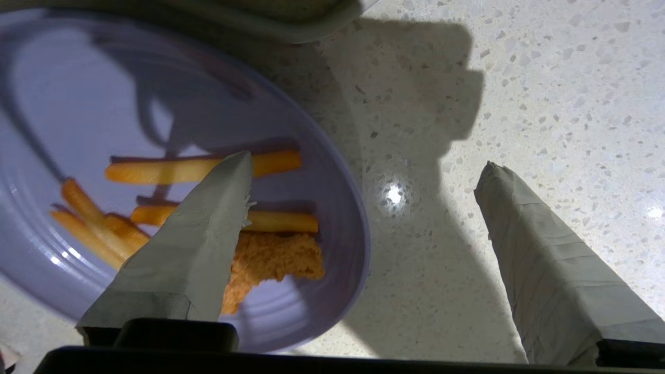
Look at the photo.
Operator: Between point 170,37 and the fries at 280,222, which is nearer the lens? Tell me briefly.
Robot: Of the fries at 280,222 and point 170,37, the shallower in depth is point 170,37.
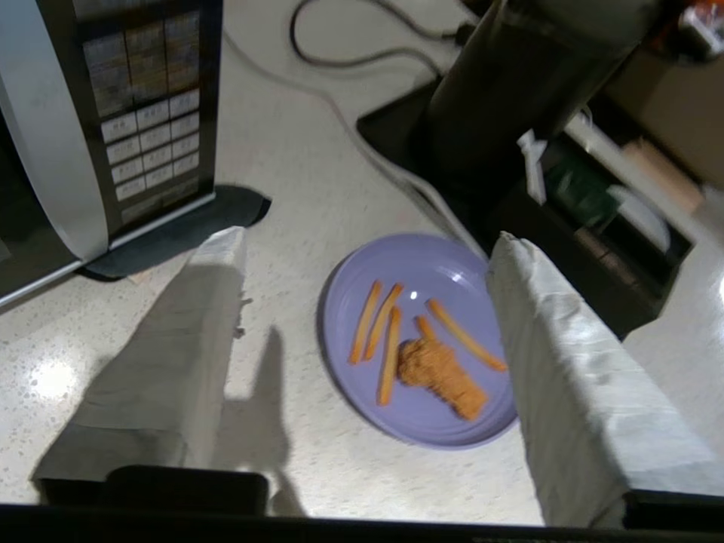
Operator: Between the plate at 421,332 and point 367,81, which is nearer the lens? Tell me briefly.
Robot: Of point 367,81 and the plate at 421,332, the shallower in depth is the plate at 421,332.
